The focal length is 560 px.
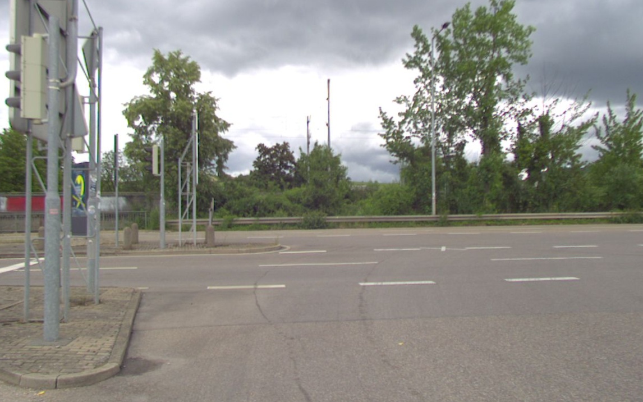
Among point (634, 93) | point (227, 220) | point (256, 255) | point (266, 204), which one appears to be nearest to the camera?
point (256, 255)

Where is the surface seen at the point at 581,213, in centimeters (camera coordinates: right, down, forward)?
(1577, 75, 3525)

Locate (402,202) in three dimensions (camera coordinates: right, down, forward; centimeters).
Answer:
(482, 9, 3435)

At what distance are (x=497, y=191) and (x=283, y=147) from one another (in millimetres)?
20778

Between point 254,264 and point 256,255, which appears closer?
point 254,264

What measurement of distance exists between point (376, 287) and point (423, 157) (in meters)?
26.3

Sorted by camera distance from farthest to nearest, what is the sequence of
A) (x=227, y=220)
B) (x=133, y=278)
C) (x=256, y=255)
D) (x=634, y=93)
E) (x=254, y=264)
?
(x=634, y=93) → (x=227, y=220) → (x=256, y=255) → (x=254, y=264) → (x=133, y=278)

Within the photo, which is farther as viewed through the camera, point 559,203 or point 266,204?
point 559,203

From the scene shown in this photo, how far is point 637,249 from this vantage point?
16430 millimetres

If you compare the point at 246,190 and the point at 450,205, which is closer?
the point at 246,190

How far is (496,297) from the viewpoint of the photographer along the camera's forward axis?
871 cm

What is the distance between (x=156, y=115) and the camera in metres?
31.8

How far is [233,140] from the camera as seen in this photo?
34.6 metres

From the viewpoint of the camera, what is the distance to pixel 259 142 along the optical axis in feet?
166

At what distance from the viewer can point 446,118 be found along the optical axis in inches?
1374

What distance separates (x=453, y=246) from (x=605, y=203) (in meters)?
24.2

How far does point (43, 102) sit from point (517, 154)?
114 ft

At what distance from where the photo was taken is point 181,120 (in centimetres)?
3306

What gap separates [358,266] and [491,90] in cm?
2506

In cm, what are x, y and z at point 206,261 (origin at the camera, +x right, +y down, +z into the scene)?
(-292, 149, 1403)

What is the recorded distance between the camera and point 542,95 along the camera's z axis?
123 feet

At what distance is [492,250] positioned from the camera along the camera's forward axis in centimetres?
1611

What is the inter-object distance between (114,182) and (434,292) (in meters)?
54.9
